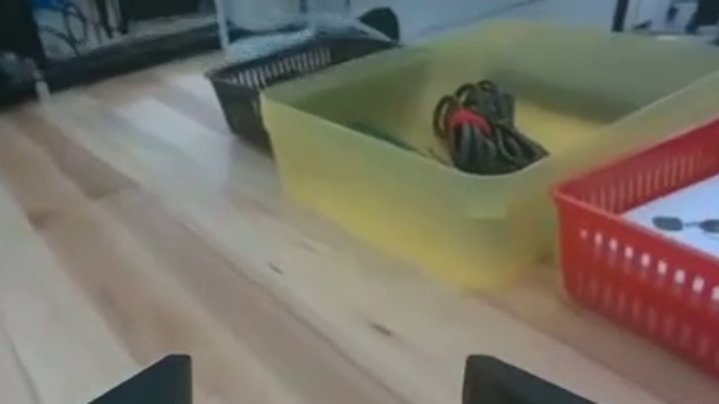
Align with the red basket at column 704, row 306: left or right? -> Right.
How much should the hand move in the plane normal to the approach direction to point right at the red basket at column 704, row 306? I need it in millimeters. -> Right by 155 millimeters and down by 39 millimeters.
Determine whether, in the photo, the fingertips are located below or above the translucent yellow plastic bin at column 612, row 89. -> Below.
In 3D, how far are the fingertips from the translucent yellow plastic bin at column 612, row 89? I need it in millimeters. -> Around 436 millimeters.
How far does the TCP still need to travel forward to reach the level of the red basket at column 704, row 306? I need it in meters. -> Around 0.12 meters.
